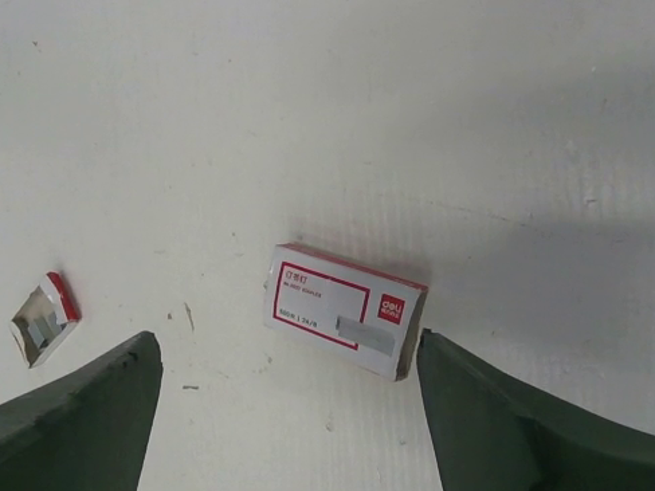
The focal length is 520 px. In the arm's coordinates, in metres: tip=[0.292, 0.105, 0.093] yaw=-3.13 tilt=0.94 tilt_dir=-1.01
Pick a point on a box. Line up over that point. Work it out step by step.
Box: pixel (356, 310)
Spot straight below the gripper: (389, 308)
Gap right in the image ≈ -0.014 m
Gap up in the image ≈ -0.002 m
Image right, in the arm's axes = (cos(yaw), sin(yaw)) = (cos(-3.13), sin(-3.13)) = (-1.000, -0.012)
Image up, in the arm's axes = (-sin(yaw), cos(yaw)) = (0.012, -1.000)
Move = gap right · image right + gap up · image up = -0.014 · (-1.000, -0.012) + (-0.002) · (0.012, -1.000) = (0.014, 0.002) m
New position = tip + move = (0.292, 0.105) + (0.014, 0.002) = (0.306, 0.107) m
Length of the move = √(0.014² + 0.002²) = 0.014 m
Lined up before moving (within 0.02 m)? 0.014 < 0.02, so yes
